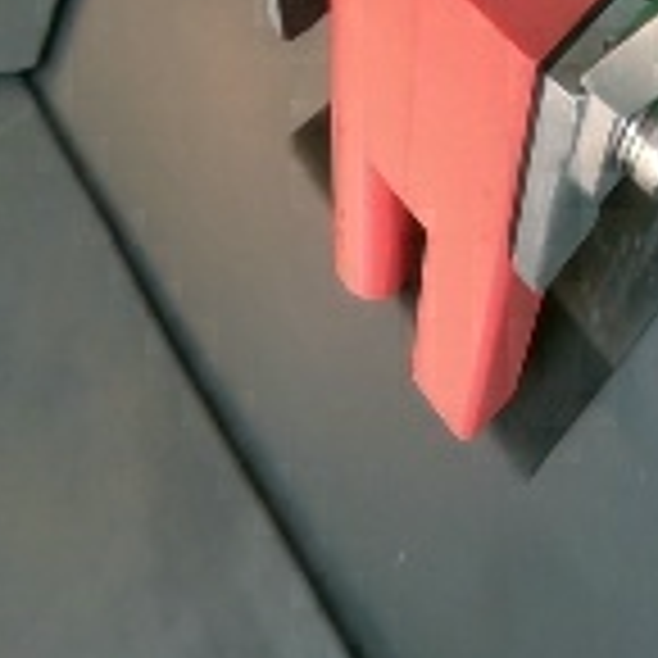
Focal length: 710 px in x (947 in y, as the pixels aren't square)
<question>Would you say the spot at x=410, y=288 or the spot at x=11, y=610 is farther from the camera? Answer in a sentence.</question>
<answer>Depth comparison of the spot at x=410, y=288 and the spot at x=11, y=610: the farther is the spot at x=11, y=610.</answer>
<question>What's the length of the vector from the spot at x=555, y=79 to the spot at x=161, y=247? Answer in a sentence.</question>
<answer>The spot at x=555, y=79 and the spot at x=161, y=247 are 27.7 centimeters apart.</answer>
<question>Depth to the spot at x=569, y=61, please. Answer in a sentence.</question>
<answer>From the lens, the spot at x=569, y=61 is about 10.7 centimeters away.</answer>
